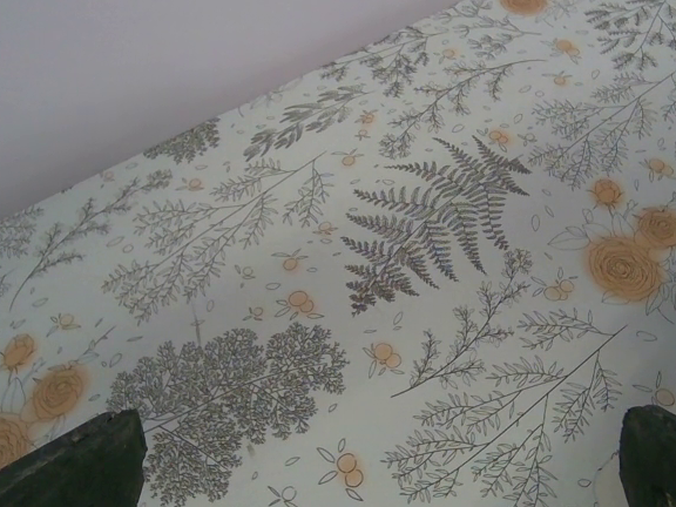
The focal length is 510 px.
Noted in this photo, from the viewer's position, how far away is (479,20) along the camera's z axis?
419 millimetres

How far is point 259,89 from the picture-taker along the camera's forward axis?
0.41 metres

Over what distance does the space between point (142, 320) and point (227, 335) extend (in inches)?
2.07

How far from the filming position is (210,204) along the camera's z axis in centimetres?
34.5

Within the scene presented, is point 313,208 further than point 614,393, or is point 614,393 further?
point 313,208

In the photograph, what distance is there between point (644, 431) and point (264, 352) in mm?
227

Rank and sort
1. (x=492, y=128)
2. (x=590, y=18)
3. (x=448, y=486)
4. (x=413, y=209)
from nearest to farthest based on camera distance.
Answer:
1. (x=448, y=486)
2. (x=413, y=209)
3. (x=492, y=128)
4. (x=590, y=18)

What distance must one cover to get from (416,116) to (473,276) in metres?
0.14

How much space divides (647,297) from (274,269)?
0.724 feet

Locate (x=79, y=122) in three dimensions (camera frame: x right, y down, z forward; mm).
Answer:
(-174, -88, 351)

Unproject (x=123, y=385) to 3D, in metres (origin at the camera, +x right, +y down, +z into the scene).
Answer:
(-0.117, 0.073, 0.286)

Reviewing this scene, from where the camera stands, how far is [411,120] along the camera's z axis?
368 millimetres

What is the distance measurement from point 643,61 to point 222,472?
1.354ft

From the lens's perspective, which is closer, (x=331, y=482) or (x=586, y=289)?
(x=331, y=482)

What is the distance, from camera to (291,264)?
0.32 meters

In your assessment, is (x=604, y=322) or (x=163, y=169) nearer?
(x=604, y=322)

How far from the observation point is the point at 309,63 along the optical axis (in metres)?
0.42

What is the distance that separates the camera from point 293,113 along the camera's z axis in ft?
1.25

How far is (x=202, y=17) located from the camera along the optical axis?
0.34 metres

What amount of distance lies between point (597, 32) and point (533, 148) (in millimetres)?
144

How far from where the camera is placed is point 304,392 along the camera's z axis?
0.27m

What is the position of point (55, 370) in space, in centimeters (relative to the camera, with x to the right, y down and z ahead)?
(-15.9, 6.6, 29.5)

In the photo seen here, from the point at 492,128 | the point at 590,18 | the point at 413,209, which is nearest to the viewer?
the point at 413,209
